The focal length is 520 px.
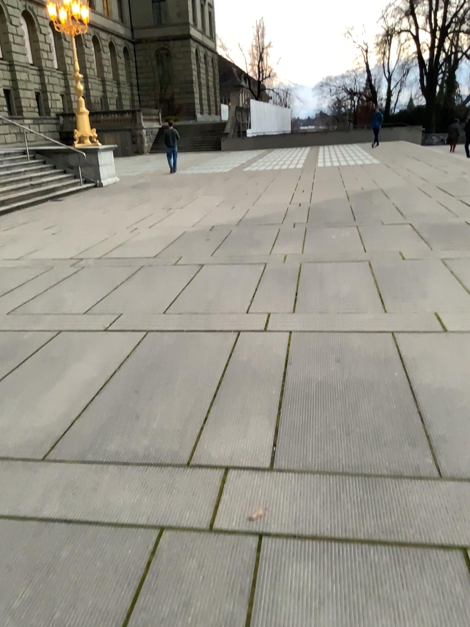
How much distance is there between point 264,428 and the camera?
106 inches

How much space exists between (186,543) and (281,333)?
212cm

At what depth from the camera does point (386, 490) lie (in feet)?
7.27

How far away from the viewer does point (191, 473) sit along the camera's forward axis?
2.39 meters

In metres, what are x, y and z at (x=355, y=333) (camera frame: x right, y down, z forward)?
(0.89, 0.20, 3.83)

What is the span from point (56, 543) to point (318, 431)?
1.32m

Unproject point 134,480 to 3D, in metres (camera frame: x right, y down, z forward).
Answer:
(-0.45, 0.79, 2.37)

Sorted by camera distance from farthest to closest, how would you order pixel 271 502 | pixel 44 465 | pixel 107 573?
pixel 44 465 → pixel 271 502 → pixel 107 573

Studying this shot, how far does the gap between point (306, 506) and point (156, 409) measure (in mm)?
1131

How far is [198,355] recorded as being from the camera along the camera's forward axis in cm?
364

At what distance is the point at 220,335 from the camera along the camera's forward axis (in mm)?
3955

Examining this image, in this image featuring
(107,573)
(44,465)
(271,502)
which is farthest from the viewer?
(44,465)

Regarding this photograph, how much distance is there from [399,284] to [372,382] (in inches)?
73.7

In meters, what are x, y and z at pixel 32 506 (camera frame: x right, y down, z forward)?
(-0.87, 0.86, 2.22)

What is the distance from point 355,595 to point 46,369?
255 cm

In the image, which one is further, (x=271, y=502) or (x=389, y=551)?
(x=271, y=502)

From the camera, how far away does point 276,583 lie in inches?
70.6

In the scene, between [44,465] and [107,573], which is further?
[44,465]

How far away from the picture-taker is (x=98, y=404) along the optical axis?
3057mm

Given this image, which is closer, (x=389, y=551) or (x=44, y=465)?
(x=389, y=551)

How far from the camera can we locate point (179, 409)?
2.94 metres

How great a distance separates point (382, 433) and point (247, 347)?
1317 mm

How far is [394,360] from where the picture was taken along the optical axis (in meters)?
3.39
